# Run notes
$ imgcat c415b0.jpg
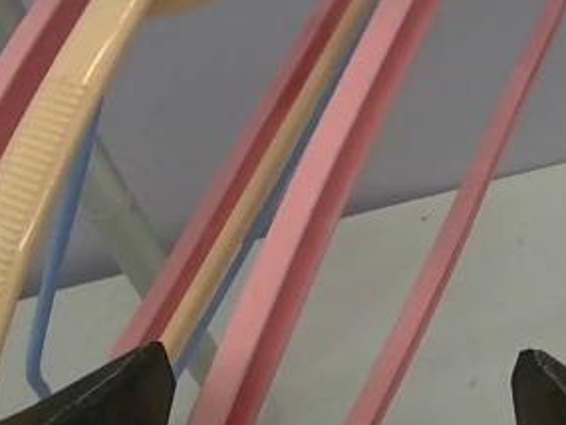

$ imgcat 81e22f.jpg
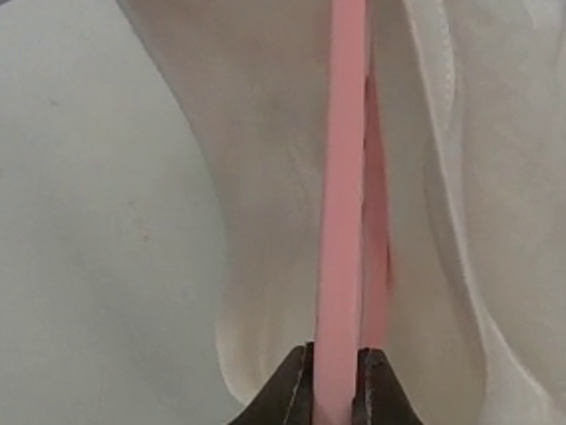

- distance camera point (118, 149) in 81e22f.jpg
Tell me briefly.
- Close to 57.2 centimeters.
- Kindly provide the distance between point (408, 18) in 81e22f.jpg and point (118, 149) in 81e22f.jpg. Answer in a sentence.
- It comes to 42.7 centimeters.
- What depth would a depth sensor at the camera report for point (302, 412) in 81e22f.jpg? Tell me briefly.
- 11.2 centimeters.
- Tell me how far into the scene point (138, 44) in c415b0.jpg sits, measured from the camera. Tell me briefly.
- Close to 54.6 centimeters.
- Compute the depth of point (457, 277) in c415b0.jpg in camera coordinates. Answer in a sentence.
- I'd estimate 60.2 centimeters.
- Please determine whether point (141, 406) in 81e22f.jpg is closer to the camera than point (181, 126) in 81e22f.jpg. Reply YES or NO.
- YES
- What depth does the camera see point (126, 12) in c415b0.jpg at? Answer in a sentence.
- I'd estimate 16.2 centimeters.
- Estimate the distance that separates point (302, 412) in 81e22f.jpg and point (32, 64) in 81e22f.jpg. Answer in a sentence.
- They're about 59.9 centimeters apart.
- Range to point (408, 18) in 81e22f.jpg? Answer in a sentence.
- The depth is 16.9 centimeters.
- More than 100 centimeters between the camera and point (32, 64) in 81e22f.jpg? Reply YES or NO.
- NO
